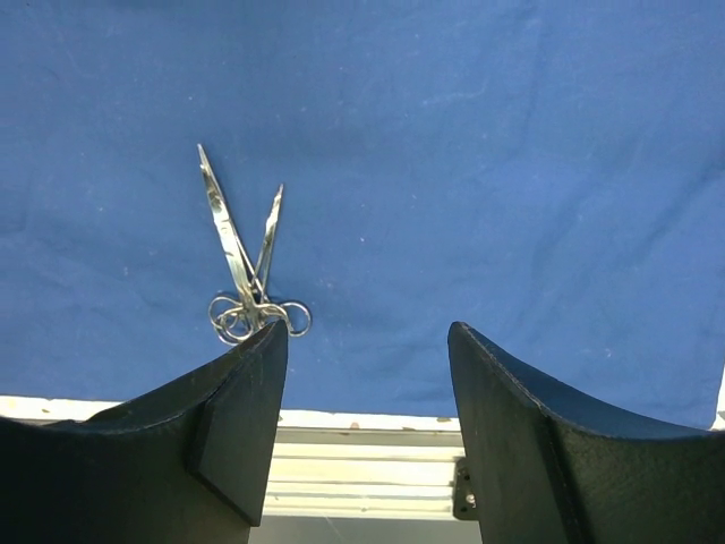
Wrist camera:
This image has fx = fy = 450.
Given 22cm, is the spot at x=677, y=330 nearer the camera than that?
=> No
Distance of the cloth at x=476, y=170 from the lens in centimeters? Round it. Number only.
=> 30
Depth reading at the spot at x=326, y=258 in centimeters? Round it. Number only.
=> 33
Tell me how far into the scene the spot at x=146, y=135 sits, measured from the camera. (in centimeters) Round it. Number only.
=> 30
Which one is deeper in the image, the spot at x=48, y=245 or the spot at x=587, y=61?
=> spot at x=48, y=245
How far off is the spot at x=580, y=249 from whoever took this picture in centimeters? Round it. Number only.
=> 32
